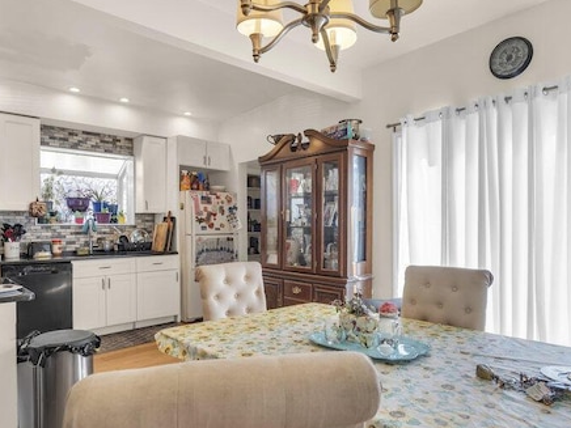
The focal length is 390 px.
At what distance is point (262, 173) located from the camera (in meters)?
4.06

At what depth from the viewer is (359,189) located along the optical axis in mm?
3375

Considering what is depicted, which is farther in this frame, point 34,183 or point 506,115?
point 34,183

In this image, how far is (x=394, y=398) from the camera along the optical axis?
1008mm

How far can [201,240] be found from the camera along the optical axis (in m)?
4.79

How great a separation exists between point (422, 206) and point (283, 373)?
2.74 m

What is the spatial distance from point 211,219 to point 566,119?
12.1ft

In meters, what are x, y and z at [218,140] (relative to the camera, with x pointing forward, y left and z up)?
(5.36, 0.92, 0.99)

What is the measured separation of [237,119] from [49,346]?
11.9 ft

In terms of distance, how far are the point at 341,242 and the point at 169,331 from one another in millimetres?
1843

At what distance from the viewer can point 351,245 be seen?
3.23m

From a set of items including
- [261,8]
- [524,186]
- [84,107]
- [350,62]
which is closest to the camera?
[261,8]

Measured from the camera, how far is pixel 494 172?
2.61m

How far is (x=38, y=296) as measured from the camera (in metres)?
3.64

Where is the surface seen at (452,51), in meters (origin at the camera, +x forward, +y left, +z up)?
(2.95, -1.26, 1.22)

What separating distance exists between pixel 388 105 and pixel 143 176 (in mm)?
2936

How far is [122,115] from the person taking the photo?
453 cm

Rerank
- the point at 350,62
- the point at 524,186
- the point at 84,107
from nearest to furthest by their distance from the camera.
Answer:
the point at 524,186
the point at 350,62
the point at 84,107

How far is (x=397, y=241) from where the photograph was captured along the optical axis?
322cm

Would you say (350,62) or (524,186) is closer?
(524,186)

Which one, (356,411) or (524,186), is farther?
(524,186)

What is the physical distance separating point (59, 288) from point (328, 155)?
2.87m

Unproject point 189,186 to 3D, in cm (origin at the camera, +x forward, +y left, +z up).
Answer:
(492, 120, 34)
